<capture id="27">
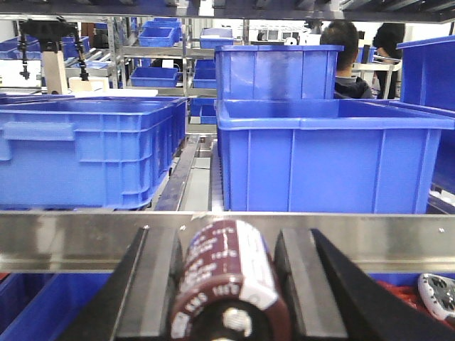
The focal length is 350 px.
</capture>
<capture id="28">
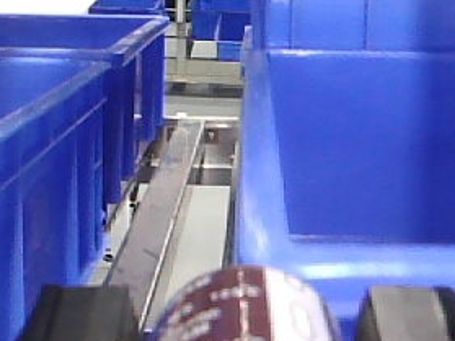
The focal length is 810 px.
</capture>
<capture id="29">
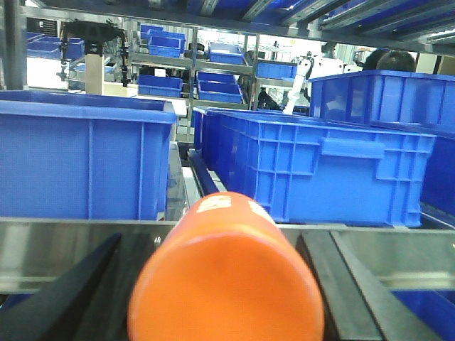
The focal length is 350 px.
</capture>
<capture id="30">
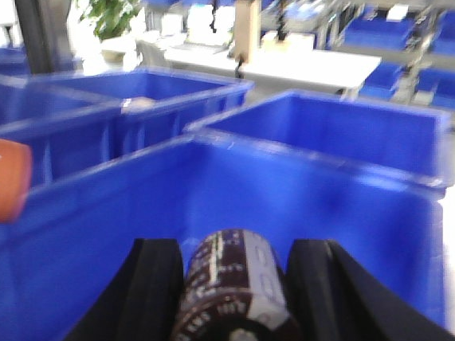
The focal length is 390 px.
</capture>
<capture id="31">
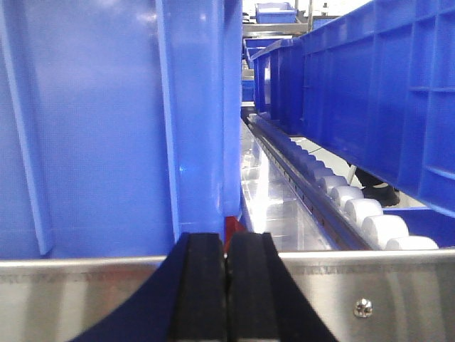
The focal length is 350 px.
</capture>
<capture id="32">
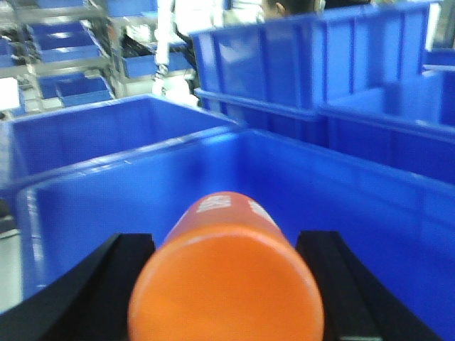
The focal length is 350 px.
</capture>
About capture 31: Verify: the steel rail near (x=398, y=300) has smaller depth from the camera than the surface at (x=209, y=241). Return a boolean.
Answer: false
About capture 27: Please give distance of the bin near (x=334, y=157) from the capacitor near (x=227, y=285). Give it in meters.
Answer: About 0.488 meters apart.
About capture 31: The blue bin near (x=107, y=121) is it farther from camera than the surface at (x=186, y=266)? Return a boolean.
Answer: true
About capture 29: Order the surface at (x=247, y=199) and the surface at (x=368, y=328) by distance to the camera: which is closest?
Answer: The surface at (x=368, y=328) is nearer the lens.
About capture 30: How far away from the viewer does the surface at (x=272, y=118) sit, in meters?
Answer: Maybe 0.811 meters.
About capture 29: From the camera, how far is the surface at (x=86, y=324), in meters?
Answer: Close to 0.079 meters.
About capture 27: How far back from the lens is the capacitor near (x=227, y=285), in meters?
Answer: It's roughly 0.083 meters from the lens.
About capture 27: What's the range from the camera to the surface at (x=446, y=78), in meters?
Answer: 0.801 meters from the camera.
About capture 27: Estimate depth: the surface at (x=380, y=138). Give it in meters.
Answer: Looks like 0.534 meters.
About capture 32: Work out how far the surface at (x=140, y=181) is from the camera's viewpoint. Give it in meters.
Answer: 0.461 meters.
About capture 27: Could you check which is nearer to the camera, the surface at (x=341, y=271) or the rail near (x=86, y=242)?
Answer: Pretty sure it's the surface at (x=341, y=271).
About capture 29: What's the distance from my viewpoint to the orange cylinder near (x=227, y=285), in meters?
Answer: About 0.082 meters from the camera.
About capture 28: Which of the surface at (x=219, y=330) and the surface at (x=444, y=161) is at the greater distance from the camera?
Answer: The surface at (x=444, y=161) is further.
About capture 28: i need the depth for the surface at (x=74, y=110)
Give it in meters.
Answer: I'd say 0.537 meters.
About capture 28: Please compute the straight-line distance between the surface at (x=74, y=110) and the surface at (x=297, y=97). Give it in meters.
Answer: 0.203 meters
